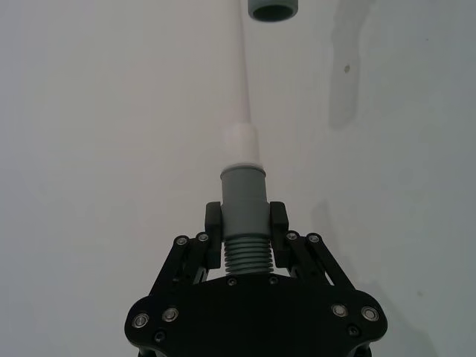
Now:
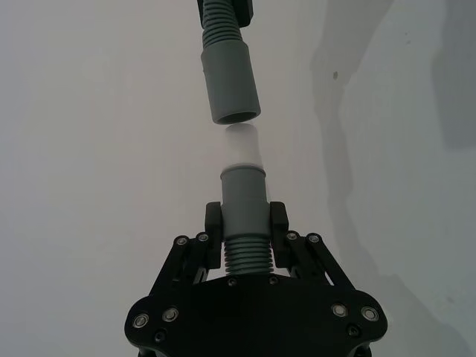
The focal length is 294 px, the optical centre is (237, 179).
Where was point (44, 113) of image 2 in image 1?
[27, 22]
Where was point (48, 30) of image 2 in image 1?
out of view
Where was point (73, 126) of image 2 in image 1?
[60, 46]
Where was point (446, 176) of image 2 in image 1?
[437, 191]
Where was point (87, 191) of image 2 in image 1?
[62, 121]
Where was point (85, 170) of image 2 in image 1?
[64, 98]
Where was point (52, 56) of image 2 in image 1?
out of view
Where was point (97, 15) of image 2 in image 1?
out of view
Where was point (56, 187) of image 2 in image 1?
[28, 107]
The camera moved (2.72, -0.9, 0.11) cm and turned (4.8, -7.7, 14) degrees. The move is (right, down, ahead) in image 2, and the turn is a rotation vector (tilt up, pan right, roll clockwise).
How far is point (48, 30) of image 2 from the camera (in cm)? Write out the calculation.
Same point in image 1: out of view, so can't triangulate
Estimated depth ≈ 45.0 cm
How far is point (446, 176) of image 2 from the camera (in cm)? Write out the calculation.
Same point in image 1: (437, 191)
Lens distortion: small
With the camera's turn undone = (437, 191) rotated by (-4.8, 7.7, -14) degrees = (500, 159)
Disparity in x = 500 - 446 = 54 px
Pixels from centre = 500 - 237 = 263 px
Depth = (focal length × move right - pixels from centre × move ahead) / disparity = (294 × 2.72 - 263 × 0.11) / 54 = (799.68 - 28.93) / 54 = 770.75 / 54 = 14.3 cm
